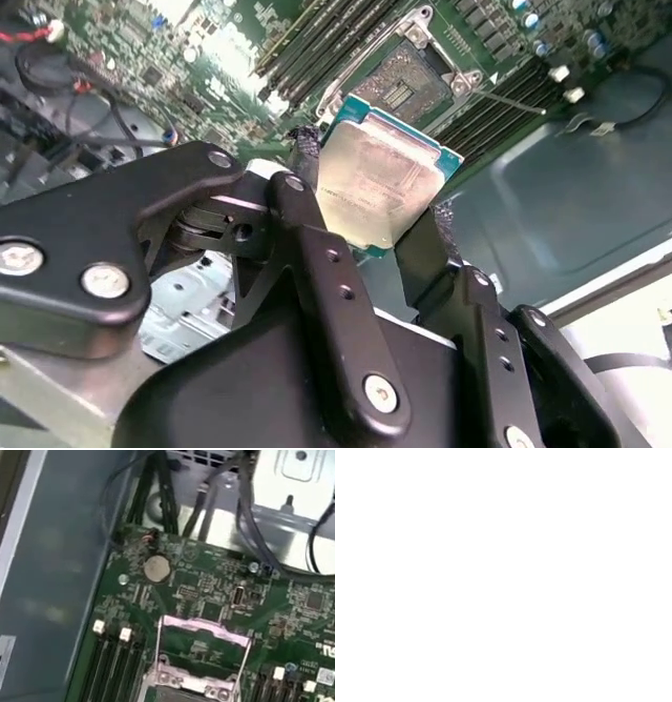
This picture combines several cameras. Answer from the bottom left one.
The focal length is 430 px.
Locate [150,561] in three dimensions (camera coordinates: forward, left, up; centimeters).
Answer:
(32.8, 1.2, 1.0)

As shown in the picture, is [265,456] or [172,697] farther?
[172,697]

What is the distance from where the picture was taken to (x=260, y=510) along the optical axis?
257mm

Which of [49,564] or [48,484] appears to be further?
[49,564]

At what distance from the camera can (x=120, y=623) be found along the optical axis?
327mm

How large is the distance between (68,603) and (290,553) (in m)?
0.175

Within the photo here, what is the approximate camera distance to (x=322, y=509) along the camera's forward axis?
24.5 cm

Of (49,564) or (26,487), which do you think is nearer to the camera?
(26,487)

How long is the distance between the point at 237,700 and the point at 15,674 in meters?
0.155

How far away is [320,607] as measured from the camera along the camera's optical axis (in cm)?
31.3

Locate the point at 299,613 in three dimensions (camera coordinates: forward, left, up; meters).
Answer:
(0.313, -0.100, -0.029)

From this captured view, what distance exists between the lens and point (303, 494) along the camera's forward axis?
0.247 m

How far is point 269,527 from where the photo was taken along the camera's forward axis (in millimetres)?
345

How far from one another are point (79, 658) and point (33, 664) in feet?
0.225

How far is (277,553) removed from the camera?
0.339 m

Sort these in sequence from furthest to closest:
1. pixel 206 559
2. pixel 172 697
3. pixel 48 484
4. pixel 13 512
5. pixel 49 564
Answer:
1. pixel 206 559
2. pixel 172 697
3. pixel 49 564
4. pixel 48 484
5. pixel 13 512

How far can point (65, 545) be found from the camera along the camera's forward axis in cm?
26.1

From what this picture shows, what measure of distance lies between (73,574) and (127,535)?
70mm

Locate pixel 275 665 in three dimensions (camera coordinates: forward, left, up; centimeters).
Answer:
(30.7, -8.1, -6.7)

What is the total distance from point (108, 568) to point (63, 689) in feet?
0.321

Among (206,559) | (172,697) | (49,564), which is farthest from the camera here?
(206,559)

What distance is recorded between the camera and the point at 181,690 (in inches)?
12.16

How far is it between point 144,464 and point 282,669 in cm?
20.0
